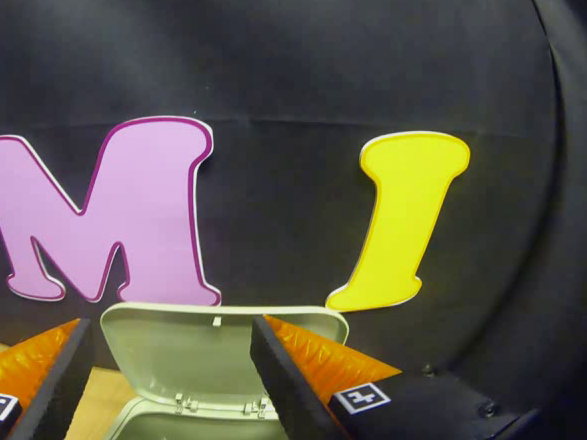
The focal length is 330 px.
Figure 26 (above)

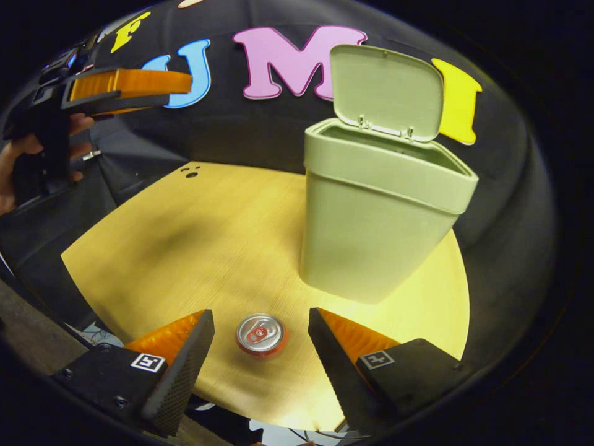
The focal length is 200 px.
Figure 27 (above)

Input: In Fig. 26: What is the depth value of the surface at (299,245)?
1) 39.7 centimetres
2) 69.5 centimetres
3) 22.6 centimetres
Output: 1
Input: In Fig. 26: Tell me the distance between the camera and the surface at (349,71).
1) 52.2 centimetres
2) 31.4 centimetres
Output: 2
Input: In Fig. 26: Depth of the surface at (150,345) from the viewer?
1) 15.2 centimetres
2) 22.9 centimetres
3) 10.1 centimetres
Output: 2
